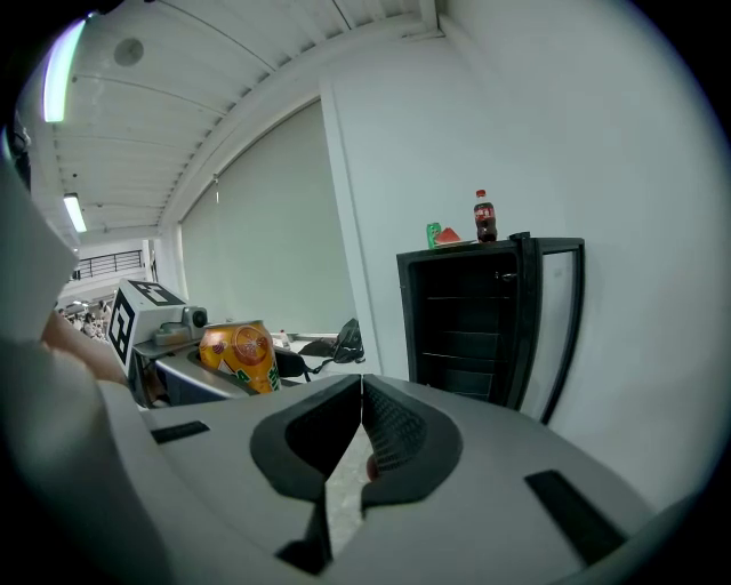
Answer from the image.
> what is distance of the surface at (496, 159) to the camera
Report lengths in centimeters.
59.9
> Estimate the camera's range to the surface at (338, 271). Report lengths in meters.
1.216
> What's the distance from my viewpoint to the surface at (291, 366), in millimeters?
173
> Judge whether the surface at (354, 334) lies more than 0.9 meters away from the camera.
yes
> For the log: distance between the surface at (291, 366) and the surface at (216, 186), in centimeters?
282.0
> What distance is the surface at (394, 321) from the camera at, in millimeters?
1001
